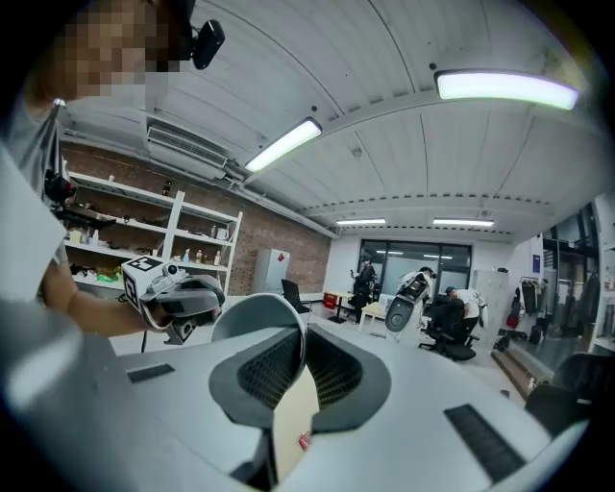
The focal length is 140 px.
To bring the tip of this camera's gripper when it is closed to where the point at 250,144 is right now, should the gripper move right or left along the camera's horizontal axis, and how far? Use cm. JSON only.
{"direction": "left", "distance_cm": 77.5}

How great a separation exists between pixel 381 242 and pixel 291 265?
3.169 meters

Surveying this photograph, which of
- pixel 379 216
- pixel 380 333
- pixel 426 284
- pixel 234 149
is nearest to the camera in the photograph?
pixel 426 284

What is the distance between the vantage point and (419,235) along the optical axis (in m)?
3.763

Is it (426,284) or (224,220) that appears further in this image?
(224,220)

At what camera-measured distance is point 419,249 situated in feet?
12.754

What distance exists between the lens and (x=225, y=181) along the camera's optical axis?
8.368ft

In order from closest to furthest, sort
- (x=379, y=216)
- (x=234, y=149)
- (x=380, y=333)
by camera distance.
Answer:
(x=234, y=149) < (x=380, y=333) < (x=379, y=216)

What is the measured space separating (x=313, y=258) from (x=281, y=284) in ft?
6.701

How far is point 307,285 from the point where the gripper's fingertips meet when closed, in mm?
4956

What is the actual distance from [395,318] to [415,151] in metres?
2.225

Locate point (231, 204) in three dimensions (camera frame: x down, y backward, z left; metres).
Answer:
(-1.014, -2.894, 1.528)

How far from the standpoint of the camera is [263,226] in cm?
353.3

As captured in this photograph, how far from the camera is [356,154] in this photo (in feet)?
5.835

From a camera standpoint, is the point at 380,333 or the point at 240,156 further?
the point at 380,333

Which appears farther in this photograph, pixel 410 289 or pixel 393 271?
pixel 393 271

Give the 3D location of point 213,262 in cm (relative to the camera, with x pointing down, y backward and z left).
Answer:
(19.7, -225.1, 148.9)

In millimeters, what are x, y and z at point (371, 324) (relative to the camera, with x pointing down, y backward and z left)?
(1829, -3227, -1733)

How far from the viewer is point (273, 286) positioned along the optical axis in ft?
10.314

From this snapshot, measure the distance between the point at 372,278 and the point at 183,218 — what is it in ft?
14.460

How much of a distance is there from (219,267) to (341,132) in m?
2.509

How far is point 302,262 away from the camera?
4.656 m

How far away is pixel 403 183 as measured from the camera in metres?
2.097

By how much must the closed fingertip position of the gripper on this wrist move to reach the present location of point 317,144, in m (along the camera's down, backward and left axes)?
(-1.344, -1.428, -0.196)

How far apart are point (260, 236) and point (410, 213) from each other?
380.5 cm

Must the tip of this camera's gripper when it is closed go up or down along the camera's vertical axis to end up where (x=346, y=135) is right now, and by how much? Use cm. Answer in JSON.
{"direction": "up", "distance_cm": 148.8}

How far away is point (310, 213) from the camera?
13.611 feet
